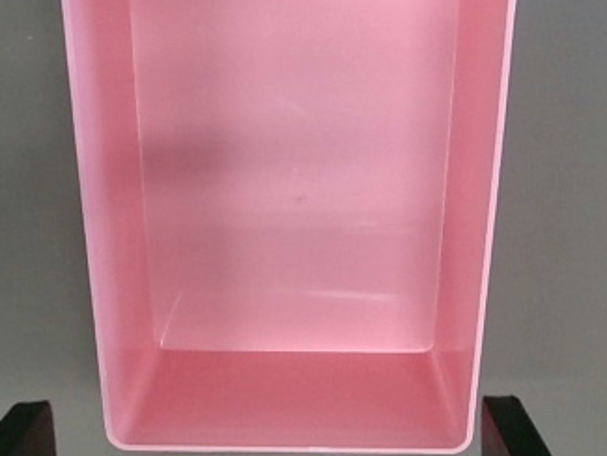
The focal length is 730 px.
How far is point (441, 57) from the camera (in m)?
0.49
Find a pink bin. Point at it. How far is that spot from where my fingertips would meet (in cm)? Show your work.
Where the fingertips would meet: pixel (268, 410), depth ≈ 16.4 cm
Pink bin: pixel (288, 114), depth ≈ 50.0 cm
Forward = object depth - fingertip depth = 50.0 - 16.4 = 33.6 cm
Right of the fingertips ≈ -0.8 cm
Down from the fingertips ≈ -8.2 cm
Distance = √(forward² + right² + down²) = √(33.6² + (-0.8)² + (-8.2)²) = 34.6 cm
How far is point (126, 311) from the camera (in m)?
0.50
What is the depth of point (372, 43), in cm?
48.3
